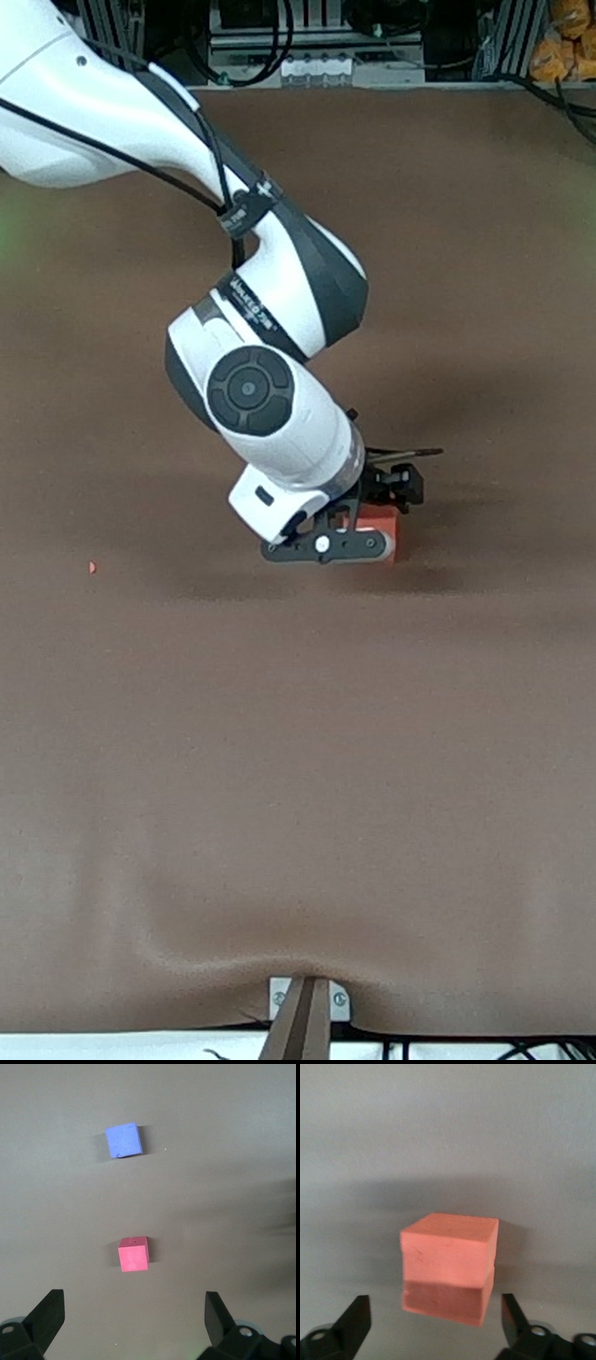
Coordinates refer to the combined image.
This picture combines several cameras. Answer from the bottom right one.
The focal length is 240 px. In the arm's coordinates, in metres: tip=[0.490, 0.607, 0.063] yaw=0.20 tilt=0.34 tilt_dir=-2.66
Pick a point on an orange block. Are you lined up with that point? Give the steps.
Orange block: pixel (446, 1268)
Where the gripper would land: (436, 1299)
Gap right in the picture: about 0.012 m
Gap up in the picture: about 0.028 m
Picture right, in the arm's axes = (cos(yaw), sin(yaw)) = (cos(0.20), sin(0.20)) = (0.980, 0.199)
Picture up, in the arm's axes = (-sin(yaw), cos(yaw)) = (-0.199, 0.980)
Move = gap right * picture right + gap up * picture up = 0.012 * (0.980, 0.199) + 0.028 * (-0.199, 0.980) = (0.006, 0.030) m
Target = tip + move = (0.490, 0.607) + (0.006, 0.030) = (0.496, 0.637) m
Length of the move = sqrt(0.006^2 + 0.030^2) = 0.031 m
Lined up (within 0.02 m)? 0.031 >= 0.02, so no
